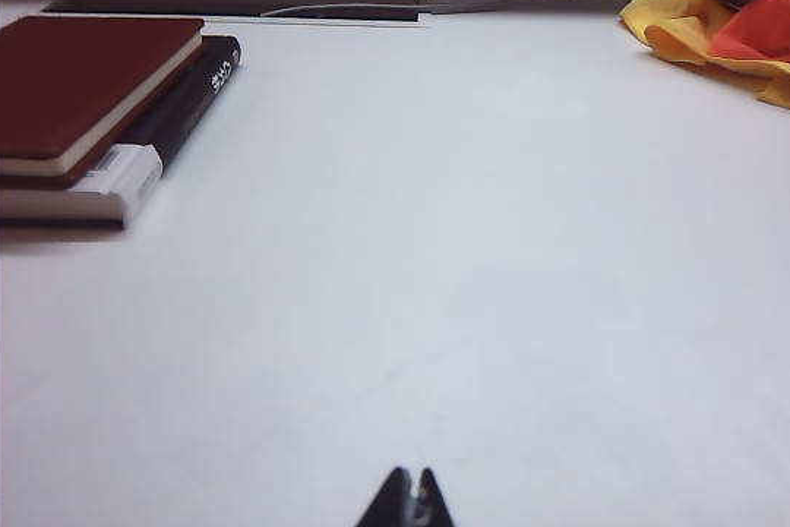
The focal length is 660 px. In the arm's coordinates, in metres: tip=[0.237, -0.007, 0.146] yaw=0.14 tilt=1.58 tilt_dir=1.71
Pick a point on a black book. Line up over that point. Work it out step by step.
Black book: at (166, 125)
Going straight down, the gripper lands: below the picture
Offset right in the picture ~ -0.193 m
Offset up in the picture ~ 0.325 m
Picture right, in the arm's axes = (cos(yaw), sin(yaw)) = (cos(0.14), sin(0.14)) = (0.990, 0.140)
Picture up, in the arm's axes = (-sin(yaw), cos(yaw)) = (-0.140, 0.990)
Move = offset right * picture right + offset up * picture up = -0.193 * (0.990, 0.140) + 0.325 * (-0.140, 0.990) = (-0.237, 0.295) m
New position = tip + move = (0.237, -0.007) + (-0.237, 0.295) = (0.000, 0.288) m
Length of the move = sqrt((-0.237)**2 + 0.295**2) = 0.378 m
Already lined up (within 0.02 m)? 0.378 >= 0.02, so no
